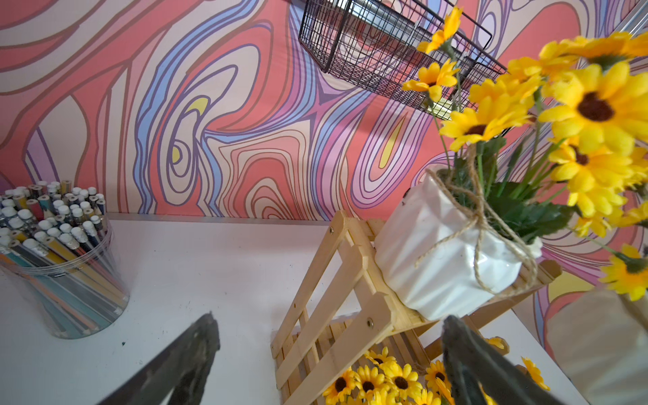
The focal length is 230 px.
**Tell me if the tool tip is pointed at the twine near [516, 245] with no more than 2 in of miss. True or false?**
False

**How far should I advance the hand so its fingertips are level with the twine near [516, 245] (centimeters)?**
4.2 cm

